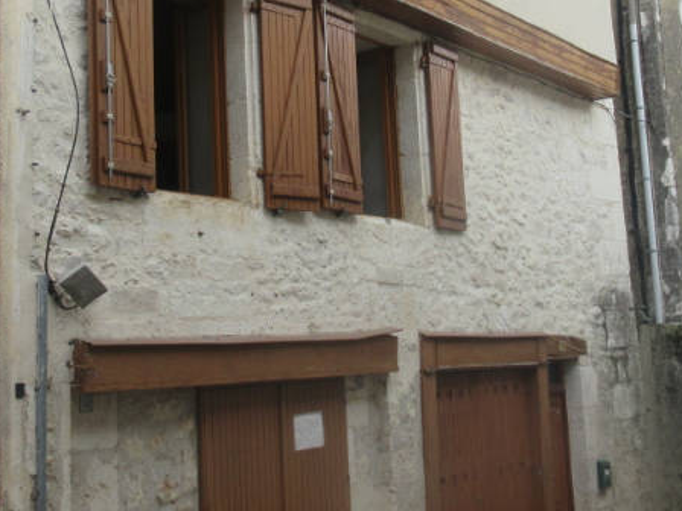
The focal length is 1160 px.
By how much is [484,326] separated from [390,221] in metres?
1.33

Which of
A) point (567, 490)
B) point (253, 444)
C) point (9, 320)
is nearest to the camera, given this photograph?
point (9, 320)

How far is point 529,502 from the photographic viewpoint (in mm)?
8784

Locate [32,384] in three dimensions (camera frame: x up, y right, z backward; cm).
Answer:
(-55, -134, -513)

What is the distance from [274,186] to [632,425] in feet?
16.5

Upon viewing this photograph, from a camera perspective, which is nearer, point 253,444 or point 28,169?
point 28,169

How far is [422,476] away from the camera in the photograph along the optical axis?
7.56 metres

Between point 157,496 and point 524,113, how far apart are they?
15.9 feet

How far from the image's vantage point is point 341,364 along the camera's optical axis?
679 centimetres

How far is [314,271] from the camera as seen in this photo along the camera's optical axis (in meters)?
6.85

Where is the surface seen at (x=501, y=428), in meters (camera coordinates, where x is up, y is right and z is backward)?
(-1.26, 1.18, -8.60)

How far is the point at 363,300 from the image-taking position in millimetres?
7222

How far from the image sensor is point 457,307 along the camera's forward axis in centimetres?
813

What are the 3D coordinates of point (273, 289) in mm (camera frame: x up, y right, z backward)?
(-187, -378, -6543)

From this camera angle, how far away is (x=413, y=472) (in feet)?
24.5

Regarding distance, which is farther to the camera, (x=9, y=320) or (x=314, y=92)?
(x=314, y=92)

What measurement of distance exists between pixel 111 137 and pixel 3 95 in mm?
573

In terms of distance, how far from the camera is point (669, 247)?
36.7 ft

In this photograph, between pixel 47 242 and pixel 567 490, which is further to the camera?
pixel 567 490

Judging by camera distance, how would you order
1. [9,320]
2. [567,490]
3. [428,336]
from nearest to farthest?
[9,320], [428,336], [567,490]

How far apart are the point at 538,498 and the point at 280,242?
346 cm

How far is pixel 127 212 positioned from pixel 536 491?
452 centimetres

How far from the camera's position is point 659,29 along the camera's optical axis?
11.5 m
